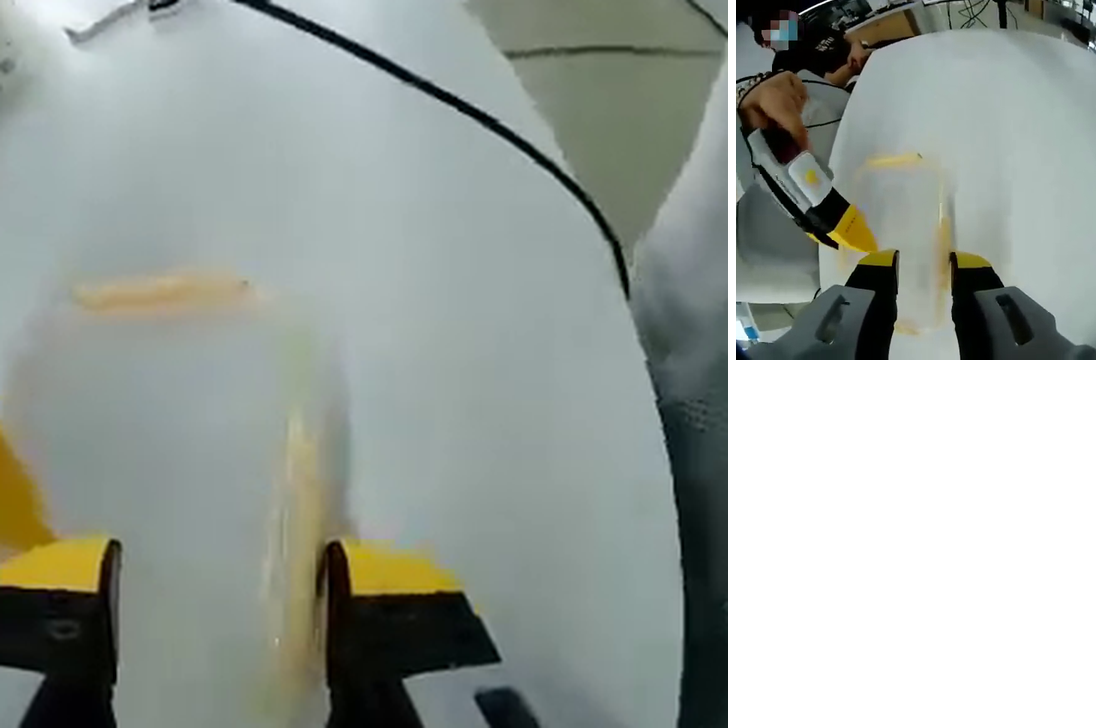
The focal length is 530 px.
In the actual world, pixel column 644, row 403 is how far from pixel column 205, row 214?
24.9cm
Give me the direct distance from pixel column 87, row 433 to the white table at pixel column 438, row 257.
18.7cm
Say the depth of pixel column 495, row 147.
27.9cm
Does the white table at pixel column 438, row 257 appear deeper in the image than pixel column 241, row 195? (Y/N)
N
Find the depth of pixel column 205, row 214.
28.1cm
